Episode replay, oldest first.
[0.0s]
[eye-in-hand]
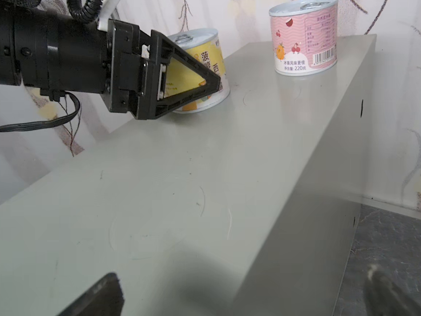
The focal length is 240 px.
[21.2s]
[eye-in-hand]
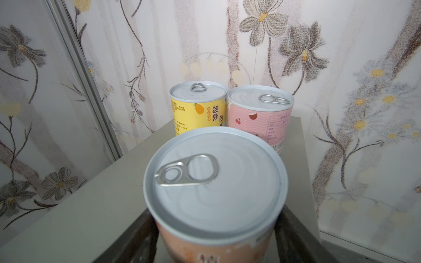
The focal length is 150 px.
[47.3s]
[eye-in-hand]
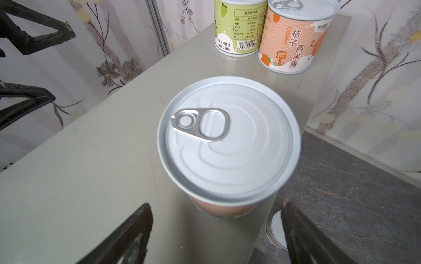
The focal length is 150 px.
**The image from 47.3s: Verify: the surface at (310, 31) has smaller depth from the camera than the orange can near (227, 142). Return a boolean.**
False

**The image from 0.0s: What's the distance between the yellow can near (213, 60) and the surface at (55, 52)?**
The distance is about 5.1 inches.

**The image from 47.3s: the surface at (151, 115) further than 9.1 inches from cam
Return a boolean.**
False

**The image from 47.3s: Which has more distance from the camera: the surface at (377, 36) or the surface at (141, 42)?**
Farther: the surface at (141, 42)

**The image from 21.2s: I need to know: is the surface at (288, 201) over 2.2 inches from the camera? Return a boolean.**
True

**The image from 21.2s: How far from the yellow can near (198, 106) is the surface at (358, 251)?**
Straight line: 22.5 inches.

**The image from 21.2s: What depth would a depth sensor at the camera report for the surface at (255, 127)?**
Approximately 6.0 inches.

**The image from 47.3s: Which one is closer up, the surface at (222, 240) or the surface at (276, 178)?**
The surface at (276, 178).

